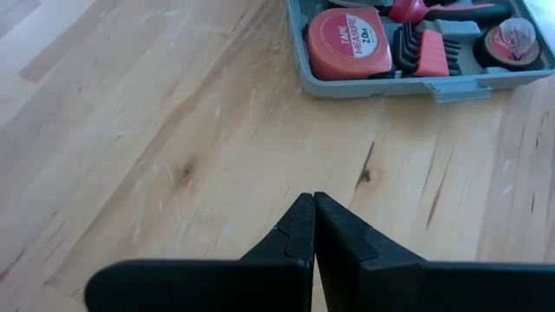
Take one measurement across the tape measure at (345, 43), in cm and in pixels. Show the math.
Physical size ≈ 5.7 cm
Opposite edges: (308, 48), (386, 39)
Size in pixels = √((386 − 308)² + (48 − 39)²) = 79 px
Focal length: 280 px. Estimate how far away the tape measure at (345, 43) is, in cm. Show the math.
Depth = focal length × physical size ÷ size in pixels = 280 × 5.7 ÷ 79 = 20.2 cm
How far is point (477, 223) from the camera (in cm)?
19.0
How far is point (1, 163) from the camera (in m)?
0.166
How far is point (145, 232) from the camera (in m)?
0.162
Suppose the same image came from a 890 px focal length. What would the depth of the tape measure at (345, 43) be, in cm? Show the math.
Depth = focal length × physical size ÷ size in pixels = 890 × 5.7 ÷ 79 = 64.2 cm
